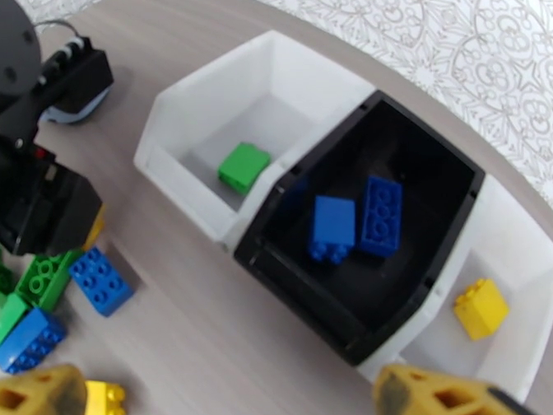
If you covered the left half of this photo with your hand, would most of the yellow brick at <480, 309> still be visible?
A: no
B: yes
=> B
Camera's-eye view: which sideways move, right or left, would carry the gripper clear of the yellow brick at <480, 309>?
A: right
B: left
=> B
